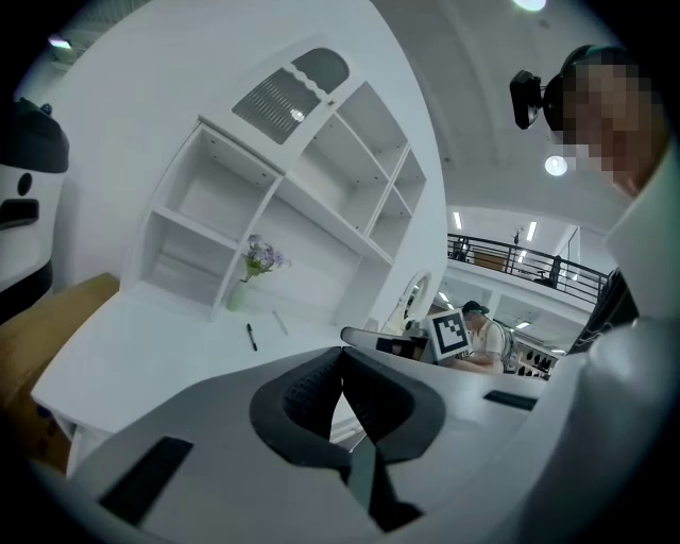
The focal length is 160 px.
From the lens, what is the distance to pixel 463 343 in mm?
187

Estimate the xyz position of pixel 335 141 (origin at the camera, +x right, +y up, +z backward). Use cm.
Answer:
(-2.7, 58.7, -61.7)

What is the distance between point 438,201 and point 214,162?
211.1cm

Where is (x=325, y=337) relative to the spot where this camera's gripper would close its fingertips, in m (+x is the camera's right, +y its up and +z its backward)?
(-0.091, -0.304, -0.703)

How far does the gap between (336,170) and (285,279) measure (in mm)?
656

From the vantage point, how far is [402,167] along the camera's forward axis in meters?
0.933

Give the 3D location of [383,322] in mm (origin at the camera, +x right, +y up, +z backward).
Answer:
(417, -522, -1530)

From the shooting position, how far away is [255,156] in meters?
0.377

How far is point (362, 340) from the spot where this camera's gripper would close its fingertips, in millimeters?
134

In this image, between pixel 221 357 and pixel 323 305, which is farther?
pixel 323 305

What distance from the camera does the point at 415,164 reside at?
2.809ft

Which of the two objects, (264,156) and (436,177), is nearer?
(264,156)

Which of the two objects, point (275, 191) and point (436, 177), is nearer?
point (275, 191)

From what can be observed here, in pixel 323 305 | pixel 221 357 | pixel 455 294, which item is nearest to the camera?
pixel 221 357

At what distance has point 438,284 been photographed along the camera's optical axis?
2.327 meters

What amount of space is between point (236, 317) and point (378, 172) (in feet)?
2.955

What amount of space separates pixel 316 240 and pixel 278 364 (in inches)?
32.14

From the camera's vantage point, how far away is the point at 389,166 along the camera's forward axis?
77.3 cm

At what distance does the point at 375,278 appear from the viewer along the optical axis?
37.77 inches

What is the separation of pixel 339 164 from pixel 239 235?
623 mm

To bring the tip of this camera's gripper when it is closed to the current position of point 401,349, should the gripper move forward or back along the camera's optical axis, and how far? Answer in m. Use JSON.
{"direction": "forward", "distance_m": 0.104}

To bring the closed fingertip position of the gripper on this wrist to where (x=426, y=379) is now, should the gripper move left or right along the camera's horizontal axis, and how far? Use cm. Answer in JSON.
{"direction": "right", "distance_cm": 2.9}

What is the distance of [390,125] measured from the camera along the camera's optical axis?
690 mm

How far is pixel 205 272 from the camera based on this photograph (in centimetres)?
55.8

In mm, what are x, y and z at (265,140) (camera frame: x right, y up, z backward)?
(-220, 375, -363)

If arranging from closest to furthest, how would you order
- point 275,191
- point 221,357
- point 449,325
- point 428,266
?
point 449,325 → point 221,357 → point 275,191 → point 428,266

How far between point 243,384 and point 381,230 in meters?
1.084
